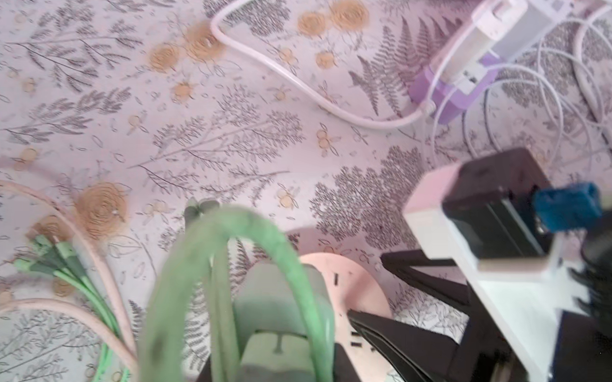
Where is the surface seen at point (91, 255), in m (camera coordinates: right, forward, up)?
(-0.166, 0.242, -0.046)

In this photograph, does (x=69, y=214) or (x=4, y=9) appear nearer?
(x=69, y=214)

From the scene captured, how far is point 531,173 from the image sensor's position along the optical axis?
12.8 cm

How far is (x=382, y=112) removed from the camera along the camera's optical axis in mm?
308

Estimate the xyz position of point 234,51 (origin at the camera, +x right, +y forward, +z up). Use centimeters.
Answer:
(-6.9, 30.1, 12.6)

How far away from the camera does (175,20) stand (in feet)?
0.983

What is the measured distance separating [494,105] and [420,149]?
89 millimetres

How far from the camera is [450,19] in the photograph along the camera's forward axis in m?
0.341

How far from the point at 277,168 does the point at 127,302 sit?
154 millimetres

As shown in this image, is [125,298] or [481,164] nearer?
[481,164]

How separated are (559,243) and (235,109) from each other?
0.242 meters

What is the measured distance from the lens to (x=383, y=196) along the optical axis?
0.956 ft

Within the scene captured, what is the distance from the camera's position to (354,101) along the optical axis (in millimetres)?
307

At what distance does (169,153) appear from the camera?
273mm

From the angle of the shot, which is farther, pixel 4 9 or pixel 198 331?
pixel 4 9

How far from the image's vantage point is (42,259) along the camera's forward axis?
0.794ft

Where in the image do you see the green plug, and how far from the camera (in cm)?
(281, 353), 7.7 cm

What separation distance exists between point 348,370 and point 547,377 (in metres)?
0.116
